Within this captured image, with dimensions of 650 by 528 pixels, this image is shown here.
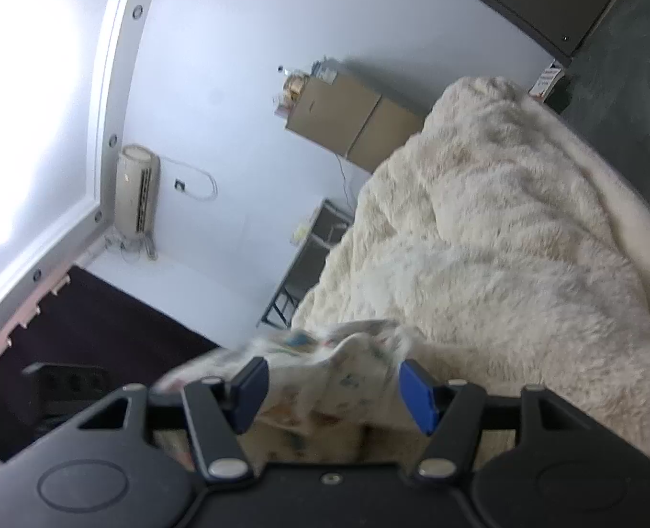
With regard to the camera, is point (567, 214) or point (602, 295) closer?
point (602, 295)

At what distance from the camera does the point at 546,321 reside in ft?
0.626

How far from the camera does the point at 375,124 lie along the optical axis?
1.574m

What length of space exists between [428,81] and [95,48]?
2.231 metres

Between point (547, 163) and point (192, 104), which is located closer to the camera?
point (547, 163)

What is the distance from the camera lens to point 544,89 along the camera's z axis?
1354mm

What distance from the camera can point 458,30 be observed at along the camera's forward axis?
1.479m

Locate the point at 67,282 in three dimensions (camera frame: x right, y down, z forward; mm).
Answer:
(-2174, 124, 2397)

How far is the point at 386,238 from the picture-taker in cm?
70.4

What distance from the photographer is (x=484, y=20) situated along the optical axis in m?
1.393

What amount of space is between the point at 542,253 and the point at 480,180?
22.1cm

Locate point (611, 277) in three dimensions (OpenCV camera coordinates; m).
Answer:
(0.229, 0.007, 0.215)

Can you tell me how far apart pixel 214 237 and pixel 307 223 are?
0.934 metres

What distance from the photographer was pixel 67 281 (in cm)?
240.4

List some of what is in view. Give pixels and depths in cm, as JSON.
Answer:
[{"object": "dark side table", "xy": [311, 263], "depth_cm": 235.4}, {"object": "blanket", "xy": [489, 238], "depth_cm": 37.0}]

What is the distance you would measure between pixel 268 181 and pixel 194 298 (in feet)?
4.150

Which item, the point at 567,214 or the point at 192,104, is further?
the point at 192,104

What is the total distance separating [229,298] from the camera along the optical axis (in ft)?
10.109
